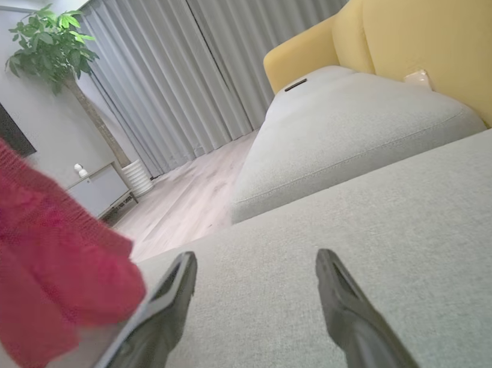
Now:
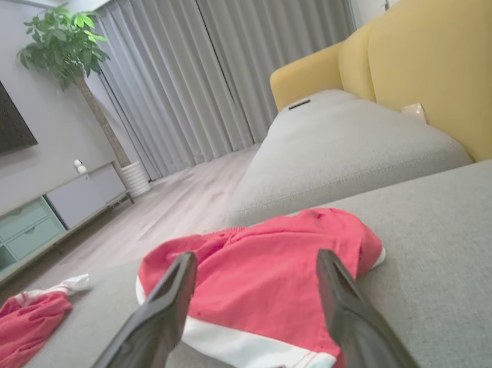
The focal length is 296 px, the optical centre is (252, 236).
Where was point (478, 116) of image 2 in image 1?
[490, 77]
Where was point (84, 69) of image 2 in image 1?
[74, 71]
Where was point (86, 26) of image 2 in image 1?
[71, 27]
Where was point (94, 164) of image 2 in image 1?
[94, 166]
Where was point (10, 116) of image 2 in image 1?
[6, 126]
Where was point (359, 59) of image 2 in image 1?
[355, 30]
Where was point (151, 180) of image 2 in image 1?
[153, 177]
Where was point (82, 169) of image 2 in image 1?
[83, 173]
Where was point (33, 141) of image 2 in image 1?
[31, 150]
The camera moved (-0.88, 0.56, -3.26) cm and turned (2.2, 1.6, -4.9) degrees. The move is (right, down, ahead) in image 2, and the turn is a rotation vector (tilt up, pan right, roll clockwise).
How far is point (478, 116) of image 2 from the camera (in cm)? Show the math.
Match in image 1: (490, 77)
Lens distortion: too large to triangulate
Estimated depth ≈ 56.2 cm
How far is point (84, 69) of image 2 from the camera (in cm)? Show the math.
Match in image 1: (74, 71)
Lens distortion: small
Without the rotation = (74, 71) rotated by (-2.2, -1.6, 4.9) degrees = (81, 68)
Parallax in x = 81 - 84 = -3 px, too small to triangulate
Estimated depth ≈ 307.4 cm
